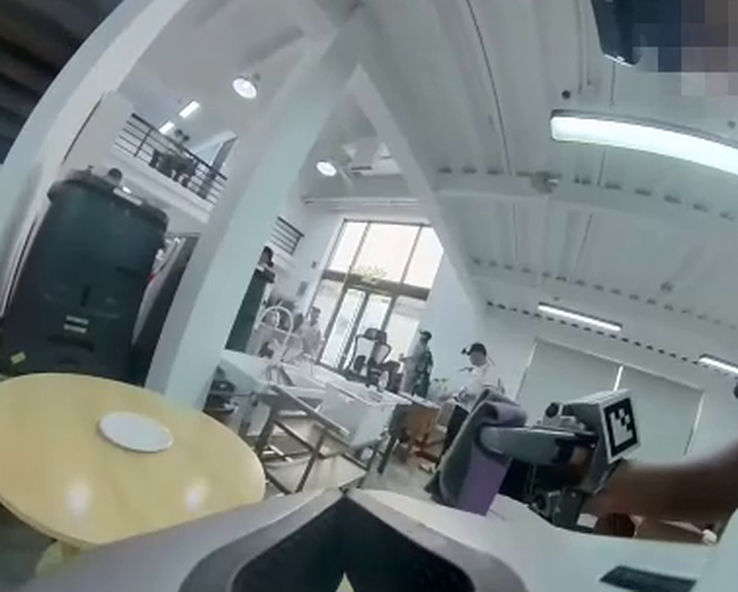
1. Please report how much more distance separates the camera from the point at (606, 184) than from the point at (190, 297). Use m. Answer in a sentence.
Compared with the point at (190, 297), the point at (606, 184) is farther from the lens by 0.87 metres.
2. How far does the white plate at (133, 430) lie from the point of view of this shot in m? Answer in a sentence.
By my estimate, the white plate at (133, 430) is 0.45 metres from the camera.
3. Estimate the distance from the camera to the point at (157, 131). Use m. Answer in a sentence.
From the viewpoint of this photo, the point at (157, 131) is 4.95 metres away.
